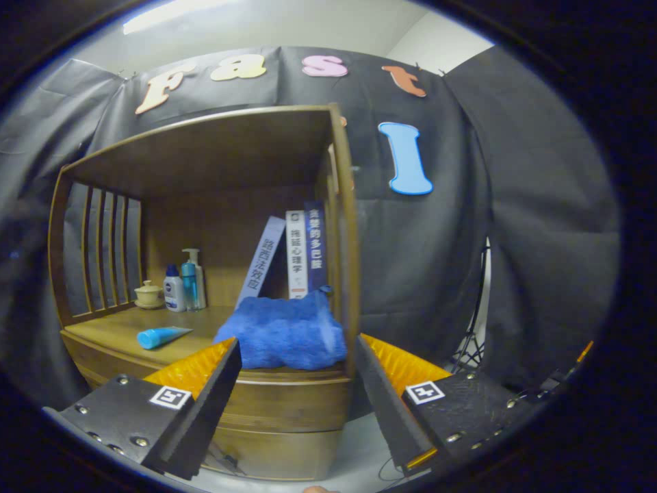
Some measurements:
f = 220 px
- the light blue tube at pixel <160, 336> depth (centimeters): 25.5
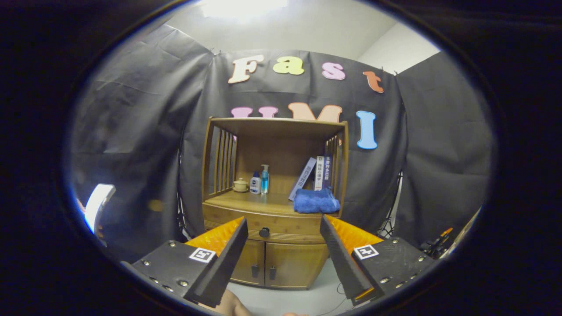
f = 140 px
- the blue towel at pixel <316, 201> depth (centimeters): 49.5
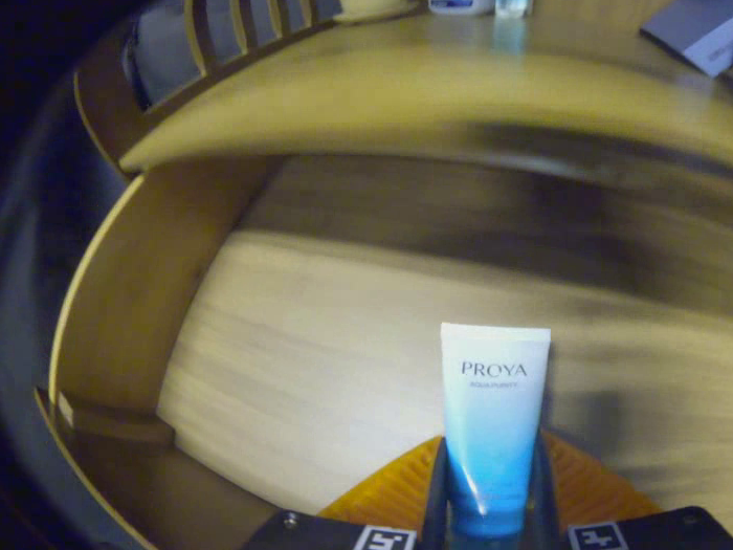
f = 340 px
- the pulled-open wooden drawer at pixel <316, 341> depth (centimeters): 19.8
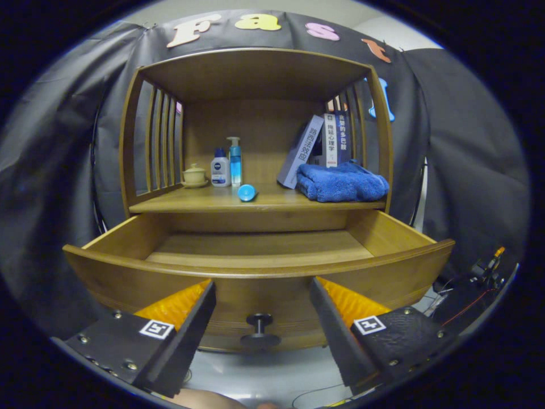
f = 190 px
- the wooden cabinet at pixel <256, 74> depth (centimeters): 38.7
